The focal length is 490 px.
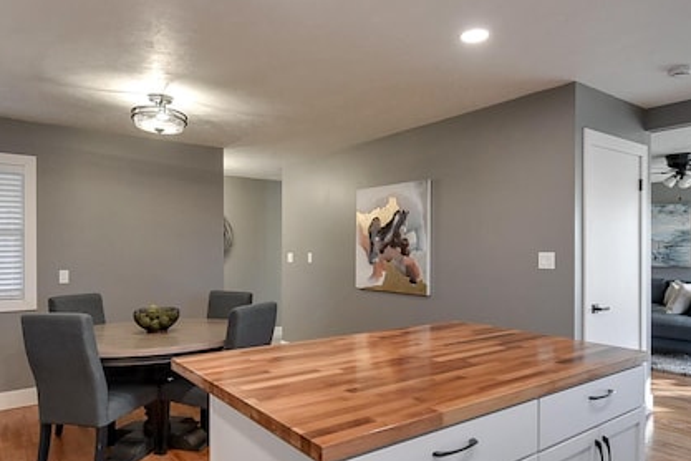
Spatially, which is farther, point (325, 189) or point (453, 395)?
point (325, 189)

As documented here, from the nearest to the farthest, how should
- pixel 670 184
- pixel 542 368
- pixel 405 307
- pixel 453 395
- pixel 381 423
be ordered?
pixel 381 423 < pixel 453 395 < pixel 542 368 < pixel 405 307 < pixel 670 184

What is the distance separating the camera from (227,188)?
711cm

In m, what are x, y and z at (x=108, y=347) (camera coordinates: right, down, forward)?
(-1.35, 0.67, 2.81)

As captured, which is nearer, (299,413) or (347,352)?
(299,413)

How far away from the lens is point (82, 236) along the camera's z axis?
4355mm

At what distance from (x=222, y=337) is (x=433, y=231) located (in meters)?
2.02

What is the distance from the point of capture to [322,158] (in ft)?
18.6

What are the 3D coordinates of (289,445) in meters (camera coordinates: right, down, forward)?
(-0.13, 0.50, 1.13)

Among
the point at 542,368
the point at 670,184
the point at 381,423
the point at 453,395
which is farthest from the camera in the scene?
the point at 670,184

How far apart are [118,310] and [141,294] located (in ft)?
0.81

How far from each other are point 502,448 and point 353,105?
291cm

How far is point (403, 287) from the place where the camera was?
448 cm

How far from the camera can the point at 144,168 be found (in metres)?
4.73

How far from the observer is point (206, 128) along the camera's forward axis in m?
4.36

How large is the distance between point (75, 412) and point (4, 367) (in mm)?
1913

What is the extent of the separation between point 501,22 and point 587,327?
205 cm

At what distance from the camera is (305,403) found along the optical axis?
1.23 m

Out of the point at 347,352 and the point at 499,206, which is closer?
the point at 347,352

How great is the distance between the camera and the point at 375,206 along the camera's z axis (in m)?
4.82

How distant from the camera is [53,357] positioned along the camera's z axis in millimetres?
2568

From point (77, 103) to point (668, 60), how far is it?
3.91 metres

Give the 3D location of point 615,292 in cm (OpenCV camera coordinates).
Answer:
(195, 45, 348)
